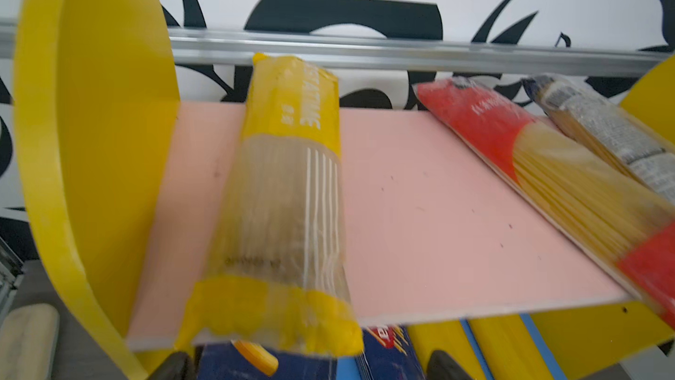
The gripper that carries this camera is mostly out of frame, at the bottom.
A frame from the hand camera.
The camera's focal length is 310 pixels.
Laterally, the yellow-ended bag at column 283, row 214 lies away from the gripper tips by 1.0cm left.
The forward offset of the yellow-ended bag at column 283, row 214 from the gripper's fingertips along the gripper's pointing direction is 8.8cm.
